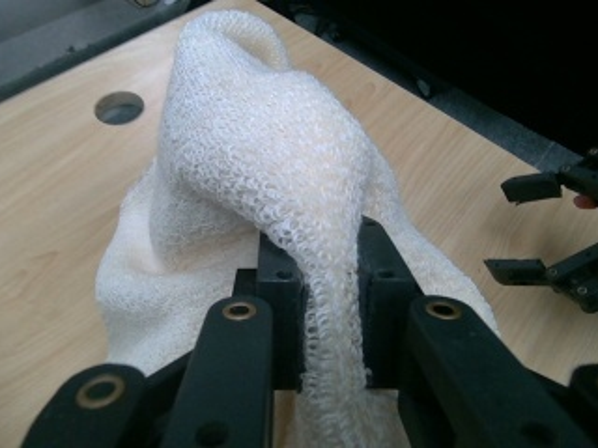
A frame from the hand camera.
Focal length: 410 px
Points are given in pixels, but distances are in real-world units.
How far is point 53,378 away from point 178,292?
about 20.6 centimeters
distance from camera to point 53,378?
about 26.7 centimeters
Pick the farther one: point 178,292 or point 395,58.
point 395,58
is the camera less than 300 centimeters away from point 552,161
yes
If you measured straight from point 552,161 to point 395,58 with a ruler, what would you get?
about 58.2 centimeters
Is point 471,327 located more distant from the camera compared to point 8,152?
no
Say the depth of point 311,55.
about 48.1 centimeters
